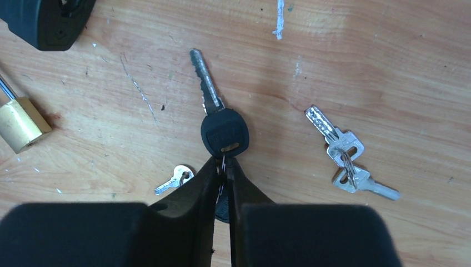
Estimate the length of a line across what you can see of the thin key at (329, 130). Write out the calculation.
Actual size ≈ 4.1 cm
Edge pixels: (309, 107), (354, 159)
Size in pixels = √((354 - 309)² + (159 - 107)²) = 69 px
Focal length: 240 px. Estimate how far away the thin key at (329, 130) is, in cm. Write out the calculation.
Depth = focal length · actual size / size in pixels = 240 · 4.1 / 69 = 14.3 cm
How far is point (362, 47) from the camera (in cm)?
12.1
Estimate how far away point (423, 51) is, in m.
0.118
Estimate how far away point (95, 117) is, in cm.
15.1
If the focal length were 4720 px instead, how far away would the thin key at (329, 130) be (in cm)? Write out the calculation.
Depth = focal length · actual size / size in pixels = 4720 · 4.1 / 69 = 280.5 cm
